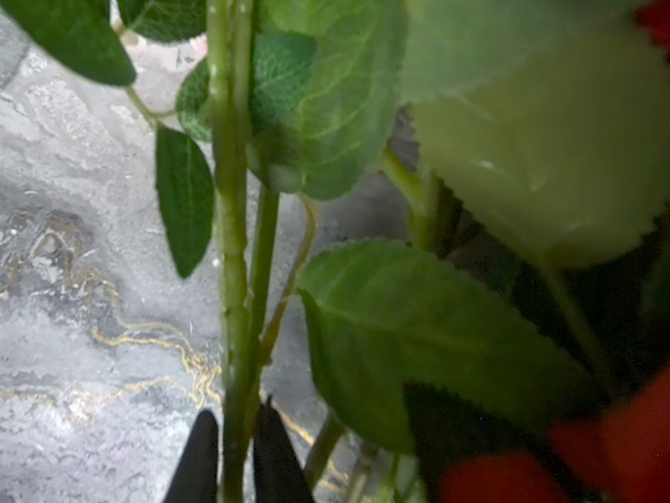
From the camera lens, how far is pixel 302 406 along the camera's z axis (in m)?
0.142

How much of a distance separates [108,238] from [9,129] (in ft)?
0.183

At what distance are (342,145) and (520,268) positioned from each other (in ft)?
0.127

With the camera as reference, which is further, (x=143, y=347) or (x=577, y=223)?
(x=143, y=347)

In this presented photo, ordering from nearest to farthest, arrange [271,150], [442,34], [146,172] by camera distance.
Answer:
[442,34] → [271,150] → [146,172]

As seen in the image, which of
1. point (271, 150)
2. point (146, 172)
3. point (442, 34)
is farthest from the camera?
point (146, 172)

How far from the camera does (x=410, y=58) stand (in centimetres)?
7.0

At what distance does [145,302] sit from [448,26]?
120 millimetres

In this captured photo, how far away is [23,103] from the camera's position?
13.3cm

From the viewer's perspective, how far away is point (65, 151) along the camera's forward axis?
134mm

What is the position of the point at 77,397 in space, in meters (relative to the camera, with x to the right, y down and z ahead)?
(-0.090, 0.048, 0.142)

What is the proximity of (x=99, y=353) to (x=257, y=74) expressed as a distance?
0.112 m

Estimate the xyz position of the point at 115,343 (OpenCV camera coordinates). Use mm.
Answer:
(-76, 30, 141)

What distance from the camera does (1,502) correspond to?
14.6 cm

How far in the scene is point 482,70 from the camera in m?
0.064

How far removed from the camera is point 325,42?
0.074 m

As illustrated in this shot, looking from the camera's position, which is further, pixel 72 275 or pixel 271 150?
pixel 72 275

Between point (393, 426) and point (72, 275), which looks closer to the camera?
point (393, 426)

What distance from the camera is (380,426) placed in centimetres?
8.5

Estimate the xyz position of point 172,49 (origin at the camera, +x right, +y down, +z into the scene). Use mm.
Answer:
(-55, -64, 131)

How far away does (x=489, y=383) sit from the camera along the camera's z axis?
8.4cm

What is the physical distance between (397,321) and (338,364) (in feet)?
0.046

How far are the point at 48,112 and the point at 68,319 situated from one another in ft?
0.230
